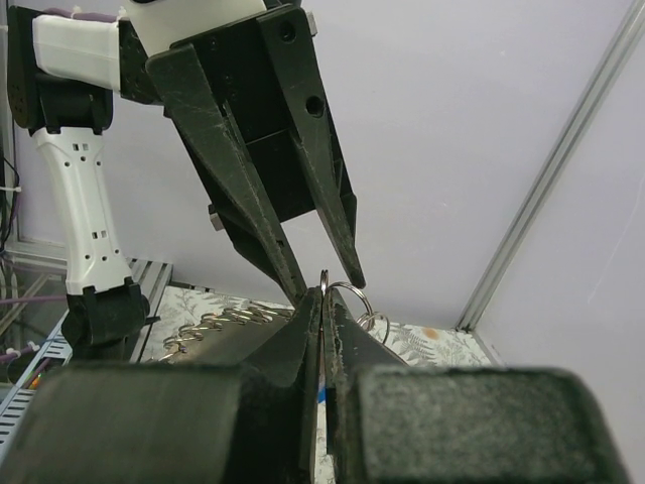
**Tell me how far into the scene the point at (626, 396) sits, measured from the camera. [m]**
0.619 m

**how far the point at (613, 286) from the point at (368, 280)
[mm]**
469 mm

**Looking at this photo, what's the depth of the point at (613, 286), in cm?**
67.3 cm

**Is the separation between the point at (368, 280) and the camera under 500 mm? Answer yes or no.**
no

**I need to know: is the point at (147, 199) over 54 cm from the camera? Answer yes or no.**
yes

